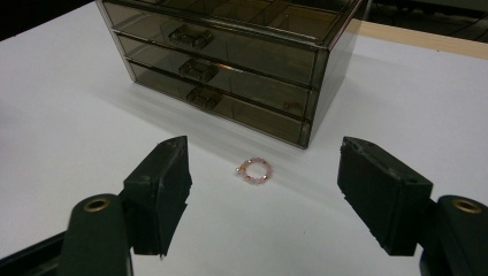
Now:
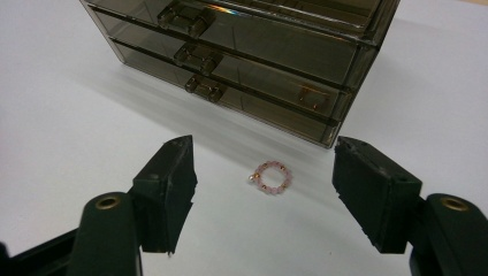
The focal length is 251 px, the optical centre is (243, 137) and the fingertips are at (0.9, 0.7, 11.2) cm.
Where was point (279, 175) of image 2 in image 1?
[261, 169]
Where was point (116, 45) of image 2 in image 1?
[131, 65]
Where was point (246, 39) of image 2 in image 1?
[237, 52]
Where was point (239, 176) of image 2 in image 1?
[227, 169]
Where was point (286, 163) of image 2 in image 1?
[269, 159]
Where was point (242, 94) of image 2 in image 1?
[233, 104]
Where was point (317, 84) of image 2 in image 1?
[290, 86]
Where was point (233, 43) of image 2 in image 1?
[226, 55]
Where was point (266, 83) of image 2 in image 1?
[252, 90]
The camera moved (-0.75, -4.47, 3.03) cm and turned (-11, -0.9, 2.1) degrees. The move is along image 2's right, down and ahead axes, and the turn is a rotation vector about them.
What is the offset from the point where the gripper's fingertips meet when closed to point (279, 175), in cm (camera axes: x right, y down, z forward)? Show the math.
Match in image 1: (261, 169)
Lens distortion: small
Corrected for the turn = (261, 169) rotated by (11, 0.9, -2.1) degrees = (265, 120)
Shift in y = 120 − 175 = -55 px
Pixels from centre = 120 − 137 = -17 px
Depth = (focal length × move down − pixels from centre × move ahead) / shift = (251 × (-4.47) − (-17) × 3.03) / (-55) = (-1121.97 − (-51.51)) / (-55) = -1070.46 / (-55) = 19.5 cm
Right of the camera = (x − centre x) × depth / focal length = (279 − 243) × 19.5 / 251 = 2.8 cm
Down from the camera = (y − centre y) × depth / focal length = (175 − 137) × 19.5 / 251 = 3.0 cm
Offset = (right, down, depth) − fingertips = (2.8, 3.0, 19.5) − (0.9, 0.7, 11.2) = (1.9, 2.3, 8.3) cm
Between the fingers? no
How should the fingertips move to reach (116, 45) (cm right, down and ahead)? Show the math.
Match in image 1: (131, 65)
Lens distortion: small
Corrected for the turn = (131, 65) rotated by (11, 0.9, -2.1) degrees = (124, 14)
Shift in y = 14 − 45 = -31 px
Pixels from centre = 14 − 137 = -123 px
Depth = (focal length × move down − pixels from centre × move ahead) / shift = (251 × (-4.47) − (-123) × 3.03) / (-31) = (-1121.97 − (-372.69)) / (-31) = -749.28 / (-31) = 24.2 cm
Right of the camera = (x − centre x) × depth / focal length = (116 − 243) × 24.2 / 251 = -12.2 cm
Down from the camera = (y − centre y) × depth / focal length = (45 − 137) × 24.2 / 251 = -8.9 cm
Offset = (right, down, depth) − fingertips = (-12.2, -8.9, 24.2) − (0.9, 0.7, 11.2) = (-13.1, -9.6, 13.0) cm
Between the fingers? no
